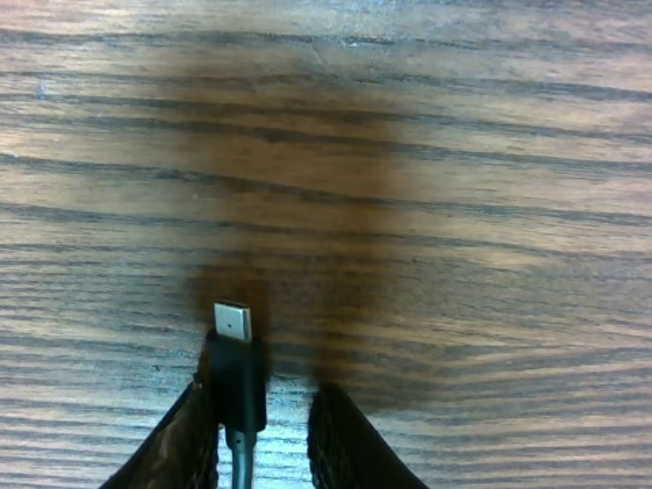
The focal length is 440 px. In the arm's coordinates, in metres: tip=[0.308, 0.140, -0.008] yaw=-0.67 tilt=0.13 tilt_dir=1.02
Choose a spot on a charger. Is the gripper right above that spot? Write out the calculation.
Charger: pixel (237, 367)
Going straight down, the gripper lands at: (274, 404)
Error right in the picture ~ -0.008 m
Error up in the picture ~ 0.012 m
Picture right, in the arm's axes = (cos(yaw), sin(yaw)) = (cos(-0.67), sin(-0.67)) = (0.784, -0.621)
Picture up, in the arm's axes = (-sin(yaw), cos(yaw)) = (0.621, 0.784)
Move = error right * picture right + error up * picture up = -0.008 * (0.784, -0.621) + 0.012 * (0.621, 0.784) = (0.001, 0.014) m
New position = tip + move = (0.308, 0.140) + (0.001, 0.014) = (0.309, 0.154) m
Distance to move = sqrt(0.001**2 + 0.014**2) = 0.014 m
Lined up (within 0.02 m)? 0.014 < 0.02, so yes
